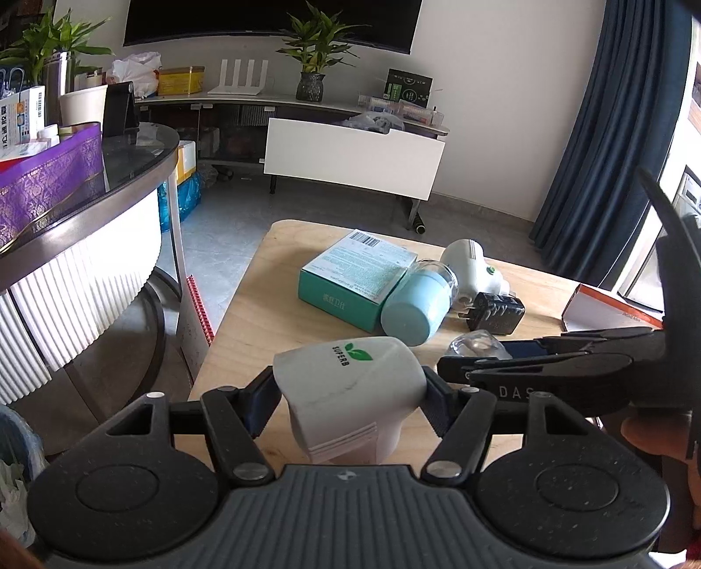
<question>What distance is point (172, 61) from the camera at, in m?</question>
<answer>Estimated at 1.037 m.</answer>
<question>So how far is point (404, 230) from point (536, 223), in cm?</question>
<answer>Roughly 75.4 cm in a straight line.</answer>
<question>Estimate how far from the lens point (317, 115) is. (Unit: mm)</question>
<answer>About 1009 mm.</answer>
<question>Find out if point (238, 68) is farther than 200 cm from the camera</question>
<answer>No.</answer>
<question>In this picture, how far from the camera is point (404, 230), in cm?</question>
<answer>Approximately 127.0 cm.</answer>
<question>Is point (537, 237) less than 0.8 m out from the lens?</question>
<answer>No.</answer>
